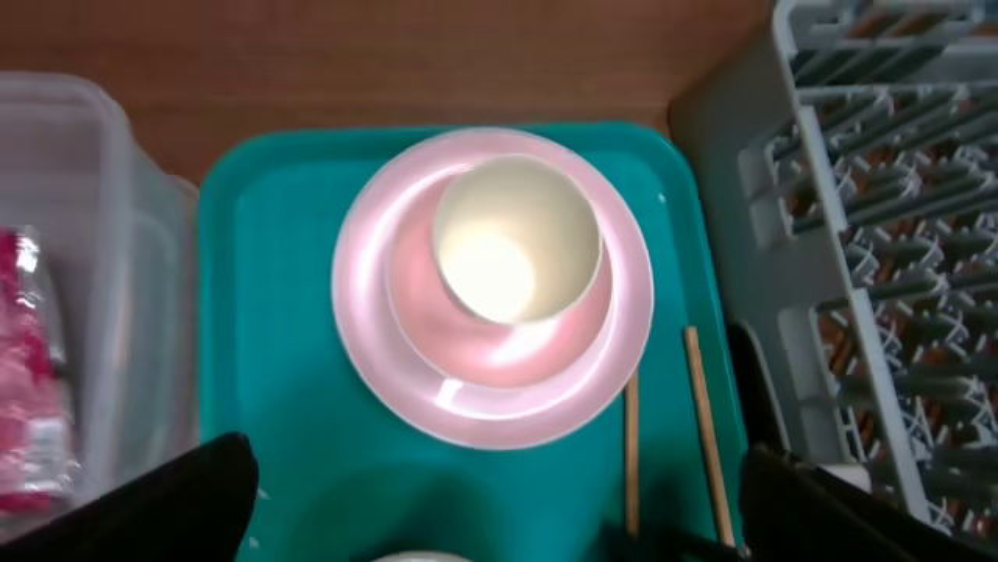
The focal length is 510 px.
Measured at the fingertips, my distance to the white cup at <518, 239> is 136 millimetres.
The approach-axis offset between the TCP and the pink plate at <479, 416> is 144 millimetres.
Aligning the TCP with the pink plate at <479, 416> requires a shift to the left.
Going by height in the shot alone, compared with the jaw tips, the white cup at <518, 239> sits higher.
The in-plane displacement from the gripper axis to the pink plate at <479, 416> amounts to 11 millimetres left and 114 millimetres down.
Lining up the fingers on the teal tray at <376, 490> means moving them 68 millimetres left and 152 millimetres down.
